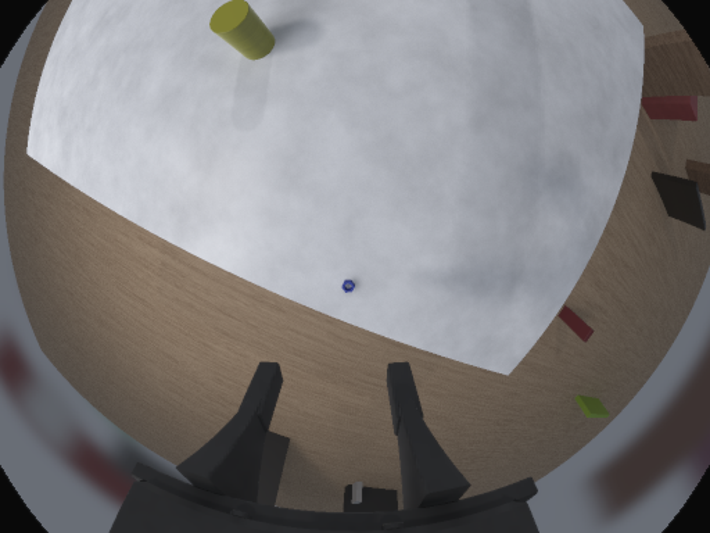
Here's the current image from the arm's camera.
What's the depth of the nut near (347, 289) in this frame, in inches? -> 8.4 inches
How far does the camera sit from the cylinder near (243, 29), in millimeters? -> 99 millimeters
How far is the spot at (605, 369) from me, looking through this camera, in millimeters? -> 1242 millimeters
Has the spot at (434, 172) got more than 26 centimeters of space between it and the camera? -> nope
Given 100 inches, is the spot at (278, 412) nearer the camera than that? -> yep
